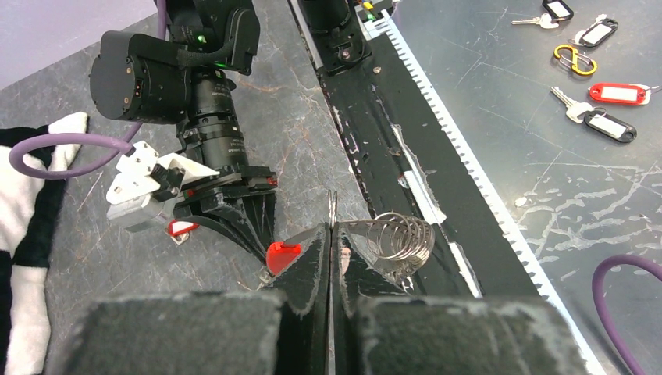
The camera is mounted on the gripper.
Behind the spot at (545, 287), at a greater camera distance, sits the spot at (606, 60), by 7.1 centimeters.
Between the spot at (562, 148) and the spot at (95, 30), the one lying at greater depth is the spot at (95, 30).
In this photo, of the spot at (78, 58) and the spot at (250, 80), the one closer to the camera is the spot at (250, 80).
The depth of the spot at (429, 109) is 41.0 centimeters.
